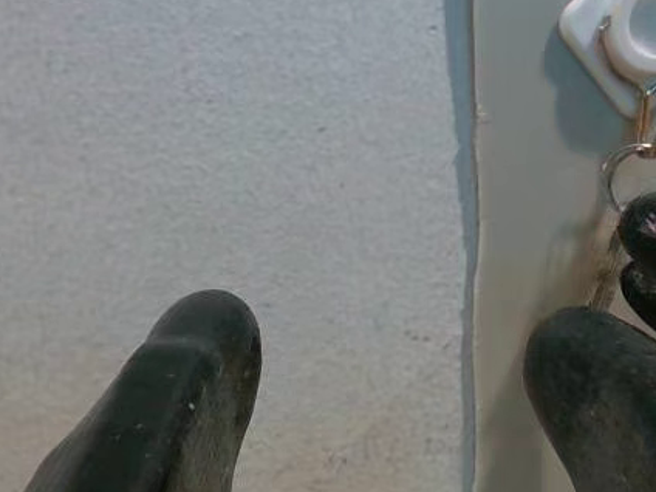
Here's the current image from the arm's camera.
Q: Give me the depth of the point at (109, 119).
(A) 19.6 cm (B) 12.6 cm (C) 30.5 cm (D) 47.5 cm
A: (A)
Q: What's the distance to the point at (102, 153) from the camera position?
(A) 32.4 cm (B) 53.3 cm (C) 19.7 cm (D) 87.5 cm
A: (C)
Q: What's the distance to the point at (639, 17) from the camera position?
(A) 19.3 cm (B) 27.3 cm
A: (A)
